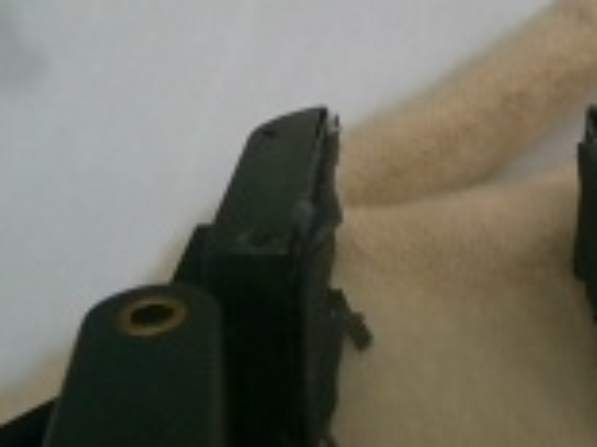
The surface at (55, 356) has a depth from the camera of 5.3 in.
In this photo, of the surface at (518, 129) and the surface at (518, 371), the one closer to the camera is the surface at (518, 371).
Comparing how far the surface at (259, 67) and the surface at (429, 271) are from the camera, the nearer is the surface at (429, 271).
